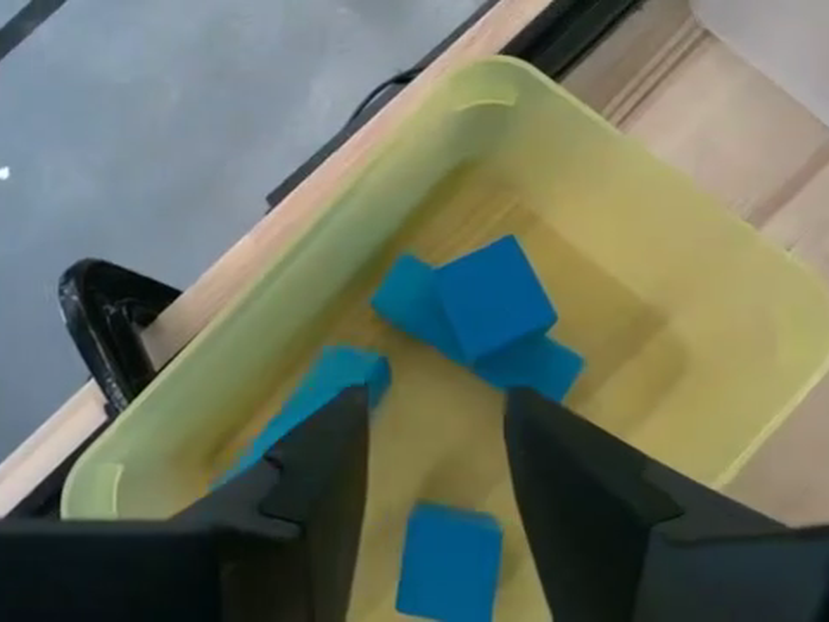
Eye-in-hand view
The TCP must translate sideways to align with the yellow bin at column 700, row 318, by 97 millimeters right.
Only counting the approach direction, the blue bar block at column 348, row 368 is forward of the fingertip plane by 80 millimeters.
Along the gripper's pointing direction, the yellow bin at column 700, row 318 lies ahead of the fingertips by 89 millimeters.
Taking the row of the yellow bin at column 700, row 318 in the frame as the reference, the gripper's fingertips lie below it.
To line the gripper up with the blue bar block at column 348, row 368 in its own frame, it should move 27 millimeters left and 28 millimeters down.
